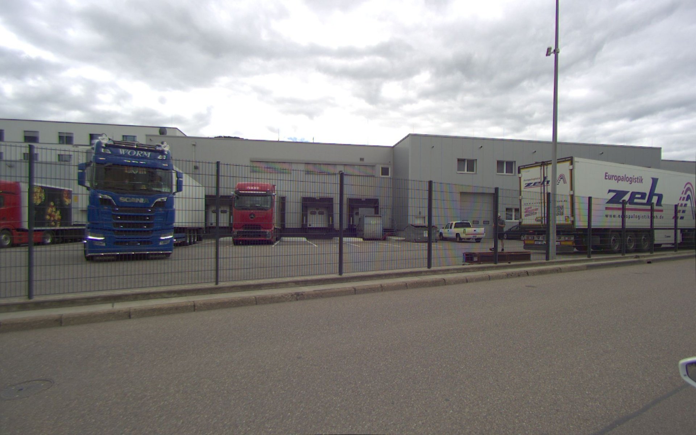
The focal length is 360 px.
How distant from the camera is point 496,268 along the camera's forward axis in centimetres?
950

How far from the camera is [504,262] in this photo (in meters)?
10.2

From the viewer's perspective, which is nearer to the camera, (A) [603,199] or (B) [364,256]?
(B) [364,256]

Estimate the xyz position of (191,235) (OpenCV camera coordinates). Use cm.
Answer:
(-1033, 95, 2320)

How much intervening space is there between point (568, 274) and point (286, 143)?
33.1 meters

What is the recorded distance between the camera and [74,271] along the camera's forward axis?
8053mm

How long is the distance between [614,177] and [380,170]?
25857mm

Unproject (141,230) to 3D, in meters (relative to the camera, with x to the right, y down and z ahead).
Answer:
(-6.70, 0.32, 11.45)

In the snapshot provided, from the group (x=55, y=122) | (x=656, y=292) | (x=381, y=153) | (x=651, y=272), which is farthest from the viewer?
(x=55, y=122)

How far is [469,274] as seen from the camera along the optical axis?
8.82 meters

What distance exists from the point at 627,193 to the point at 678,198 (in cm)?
504

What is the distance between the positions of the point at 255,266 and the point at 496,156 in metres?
33.2

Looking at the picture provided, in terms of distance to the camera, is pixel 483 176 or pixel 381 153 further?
pixel 381 153

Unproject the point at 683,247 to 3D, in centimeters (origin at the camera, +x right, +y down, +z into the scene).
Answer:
(1579, 123, 1695)

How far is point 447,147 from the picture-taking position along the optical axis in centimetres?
3539

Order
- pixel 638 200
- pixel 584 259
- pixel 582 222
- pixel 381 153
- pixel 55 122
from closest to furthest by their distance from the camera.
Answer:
pixel 584 259, pixel 582 222, pixel 638 200, pixel 381 153, pixel 55 122

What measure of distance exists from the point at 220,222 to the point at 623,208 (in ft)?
111

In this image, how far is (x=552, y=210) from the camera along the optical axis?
40.8ft

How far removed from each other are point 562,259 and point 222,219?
33190mm

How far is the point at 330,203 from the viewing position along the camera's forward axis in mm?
38855

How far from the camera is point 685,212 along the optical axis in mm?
19575

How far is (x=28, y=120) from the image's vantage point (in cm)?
6099

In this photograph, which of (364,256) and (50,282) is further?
(364,256)
